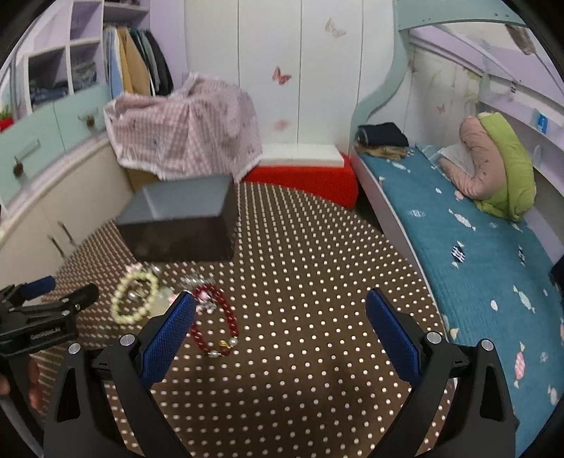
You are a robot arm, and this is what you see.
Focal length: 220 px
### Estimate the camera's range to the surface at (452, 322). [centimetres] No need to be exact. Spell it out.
Forty-three centimetres.

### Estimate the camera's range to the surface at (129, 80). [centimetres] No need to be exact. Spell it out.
Seventy centimetres.

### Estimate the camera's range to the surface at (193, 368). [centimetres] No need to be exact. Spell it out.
Sixteen centimetres.

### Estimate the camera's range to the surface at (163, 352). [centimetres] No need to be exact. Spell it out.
Seven centimetres.

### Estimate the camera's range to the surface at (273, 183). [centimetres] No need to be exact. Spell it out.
One hundred thirty centimetres.

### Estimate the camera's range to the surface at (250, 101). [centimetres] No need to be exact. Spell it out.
One hundred eighteen centimetres.

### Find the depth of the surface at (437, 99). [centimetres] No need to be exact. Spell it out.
One hundred seven centimetres.

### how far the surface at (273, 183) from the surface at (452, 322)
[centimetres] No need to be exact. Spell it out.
One hundred sixteen centimetres.

